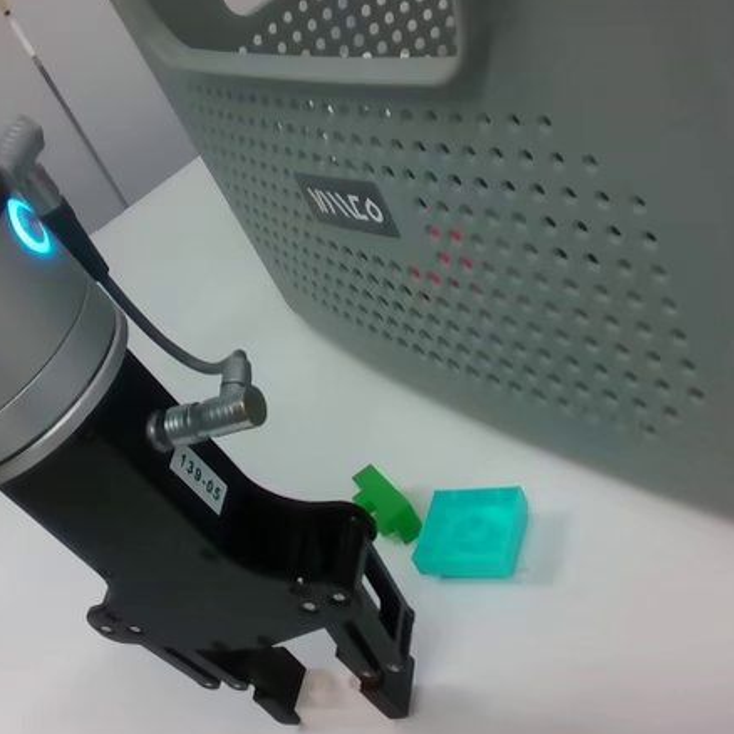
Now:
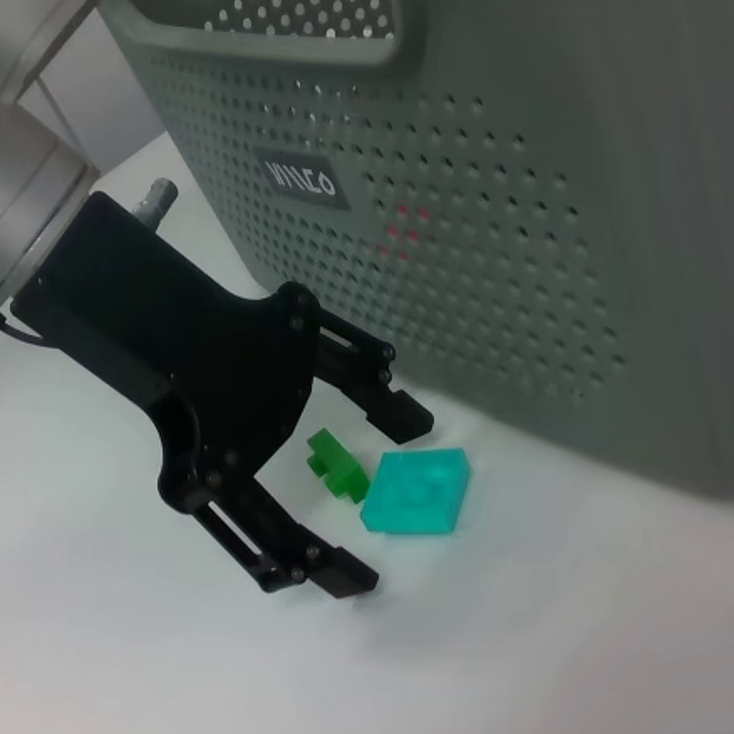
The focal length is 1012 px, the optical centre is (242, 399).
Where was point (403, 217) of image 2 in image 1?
[457, 243]
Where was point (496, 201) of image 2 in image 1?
[564, 227]
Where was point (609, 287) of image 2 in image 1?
[689, 318]
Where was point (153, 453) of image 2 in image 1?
hidden
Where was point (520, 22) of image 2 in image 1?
[597, 36]
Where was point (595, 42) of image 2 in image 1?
[683, 57]
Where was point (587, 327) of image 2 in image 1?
[662, 360]
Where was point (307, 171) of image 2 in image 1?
[353, 198]
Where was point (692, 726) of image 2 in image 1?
out of view
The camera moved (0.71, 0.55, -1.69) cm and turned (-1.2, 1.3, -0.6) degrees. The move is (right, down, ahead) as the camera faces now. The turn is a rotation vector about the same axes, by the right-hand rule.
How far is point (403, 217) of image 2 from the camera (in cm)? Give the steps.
In image 1: (457, 243)
Lens distortion: small
Corrected for the turn = (457, 243) rotated by (1.2, -1.3, 0.6) degrees = (436, 224)
Shift in x = 436 − 403 = 33 px
Pixels from centre = 436 − 242 = 194 px
Depth = (focal length × move right − pixels from centre × move ahead) / shift = (1012 × 0.71 − 194 × (-1.69)) / 33 = (718.52 − (-327.86)) / 33 = 1046.38 / 33 = 31.7 cm
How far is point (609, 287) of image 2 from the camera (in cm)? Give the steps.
In image 1: (689, 318)
Lens distortion: small
Corrected for the turn = (689, 318) rotated by (1.2, -1.3, 0.6) degrees = (664, 302)
Shift in x = 664 − 609 = 55 px
Pixels from centre = 664 − 242 = 422 px
Depth = (focal length × move right − pixels from centre × move ahead) / shift = (1012 × 0.71 − 422 × (-1.69)) / 55 = (718.52 − (-713.18)) / 55 = 1431.7 / 55 = 26.0 cm
